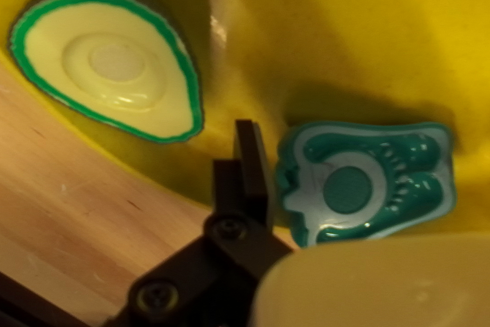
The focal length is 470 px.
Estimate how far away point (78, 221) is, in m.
0.228
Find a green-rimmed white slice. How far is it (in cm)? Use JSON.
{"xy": [97, 47], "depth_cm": 13.0}
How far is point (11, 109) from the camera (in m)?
0.183
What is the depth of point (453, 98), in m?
0.155
